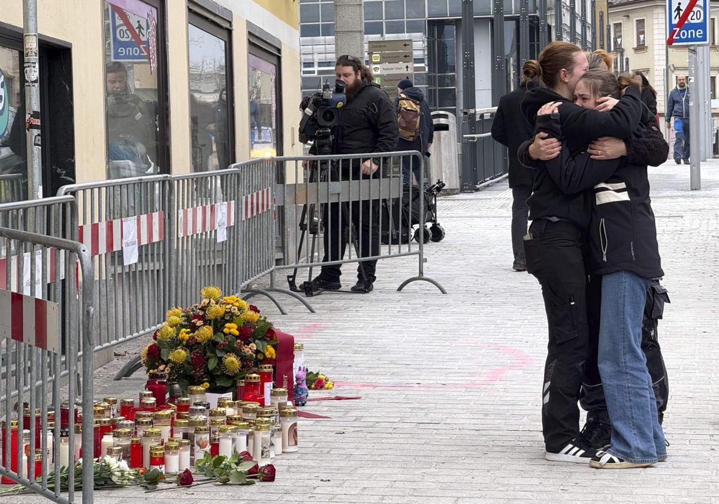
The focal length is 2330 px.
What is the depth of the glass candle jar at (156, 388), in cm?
1077.9
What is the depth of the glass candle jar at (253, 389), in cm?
1083.6
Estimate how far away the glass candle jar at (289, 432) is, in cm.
1011.2
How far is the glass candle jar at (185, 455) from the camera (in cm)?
935.4
